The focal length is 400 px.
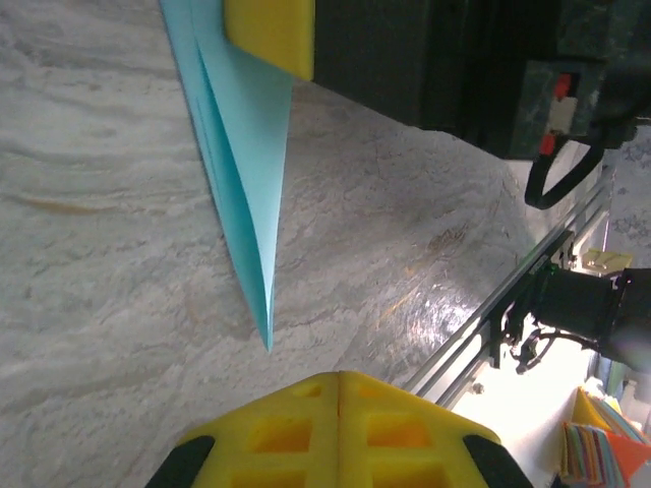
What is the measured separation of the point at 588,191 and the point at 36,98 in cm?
58.1

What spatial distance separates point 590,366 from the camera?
2.591ft

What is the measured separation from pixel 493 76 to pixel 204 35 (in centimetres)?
8.9

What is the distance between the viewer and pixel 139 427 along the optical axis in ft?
0.457

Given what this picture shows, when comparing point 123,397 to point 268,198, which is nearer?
point 123,397

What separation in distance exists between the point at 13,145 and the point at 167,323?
70 millimetres

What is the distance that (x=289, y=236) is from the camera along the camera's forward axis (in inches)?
6.71

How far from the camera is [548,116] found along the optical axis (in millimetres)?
98

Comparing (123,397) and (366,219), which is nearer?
(123,397)

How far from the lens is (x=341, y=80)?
11.2cm

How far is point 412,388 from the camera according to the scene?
277 mm

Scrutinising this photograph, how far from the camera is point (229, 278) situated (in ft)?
0.504

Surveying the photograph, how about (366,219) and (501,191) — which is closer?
(366,219)

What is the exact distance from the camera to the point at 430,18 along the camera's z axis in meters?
0.105

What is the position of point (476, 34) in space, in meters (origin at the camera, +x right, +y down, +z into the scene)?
(0.041, -0.059, 0.111)

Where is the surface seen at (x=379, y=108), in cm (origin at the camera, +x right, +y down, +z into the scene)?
(1.4, -3.9, 11.4)
